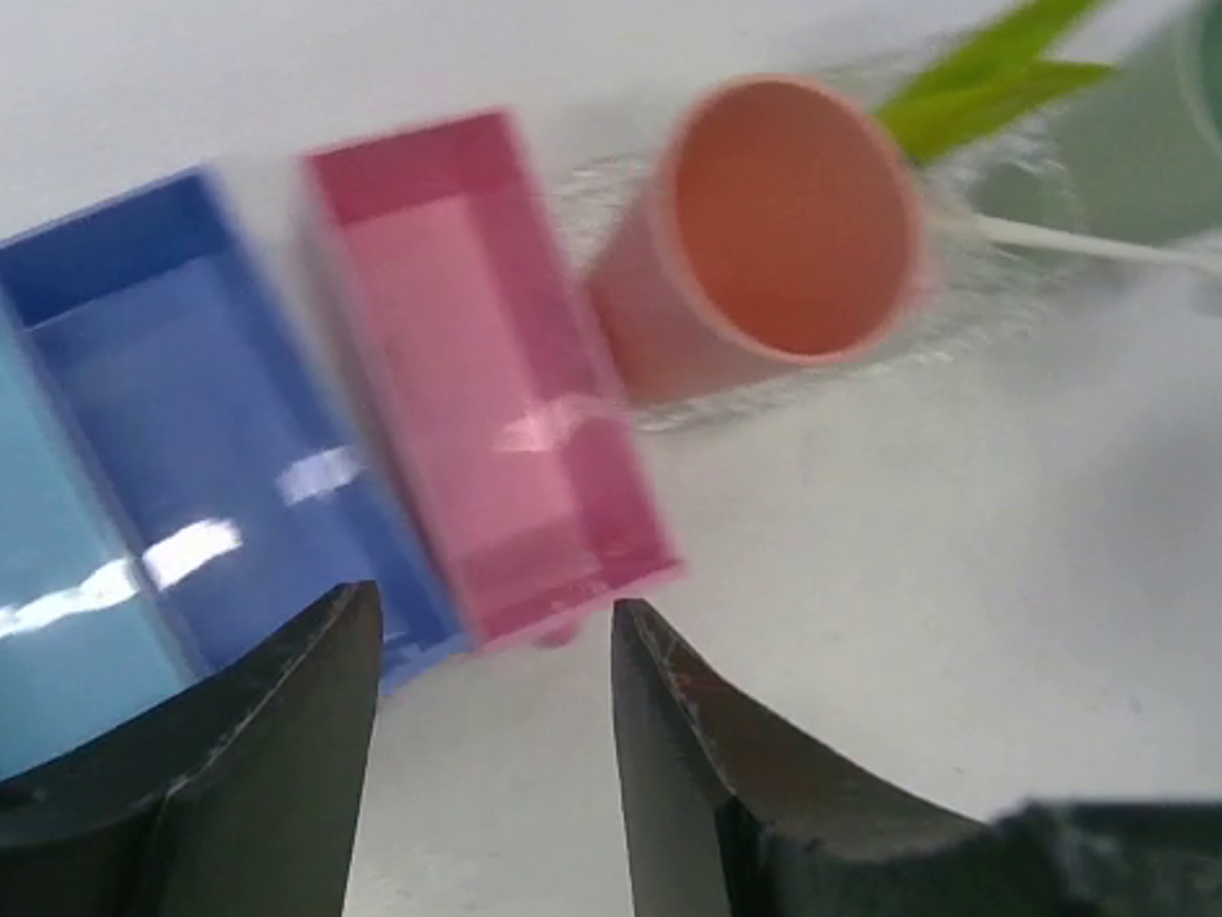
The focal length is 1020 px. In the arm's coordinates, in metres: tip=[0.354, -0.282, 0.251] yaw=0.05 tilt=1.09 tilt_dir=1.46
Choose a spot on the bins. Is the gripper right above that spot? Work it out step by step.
Bins: at (120, 462)
Going straight down, the gripper lands at: (327, 651)
Error right in the picture ~ -0.075 m
Error up in the picture ~ 0.064 m
Picture right, in the arm's axes = (cos(yaw), sin(yaw)) = (cos(0.05), sin(0.05)) = (0.999, 0.050)
Picture up, in the arm's axes = (-sin(yaw), cos(yaw)) = (-0.050, 0.999)
Move = error right * picture right + error up * picture up = -0.075 * (0.999, 0.050) + 0.064 * (-0.050, 0.999) = (-0.078, 0.060) m
Goal = tip + move = (0.354, -0.282) + (-0.078, 0.060) = (0.276, -0.222) m
Length of the move = sqrt((-0.078)**2 + 0.060**2) = 0.098 m
Lined up (within 0.02 m)? 0.098 >= 0.02, so no
